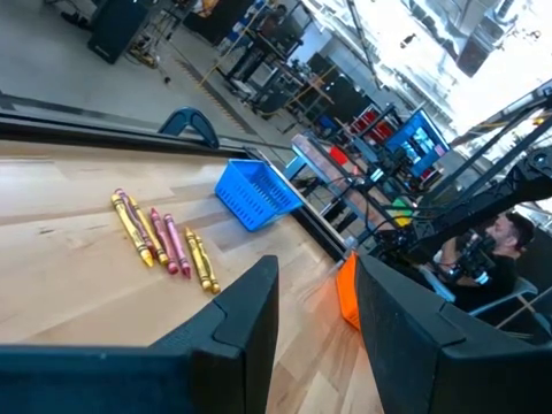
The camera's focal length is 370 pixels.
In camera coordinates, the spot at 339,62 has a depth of 4.333 m.
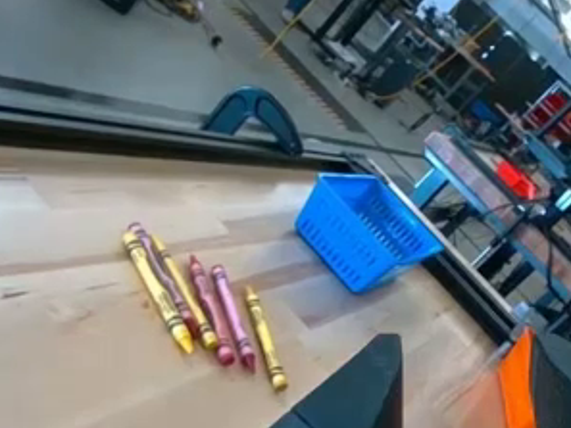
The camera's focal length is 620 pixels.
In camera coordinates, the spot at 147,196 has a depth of 0.471 m.
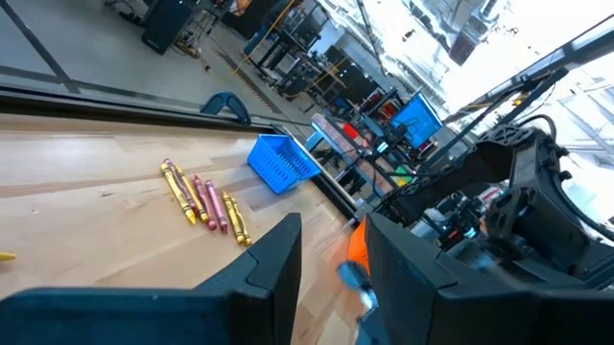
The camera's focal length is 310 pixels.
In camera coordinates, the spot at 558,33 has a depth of 2.945 m.
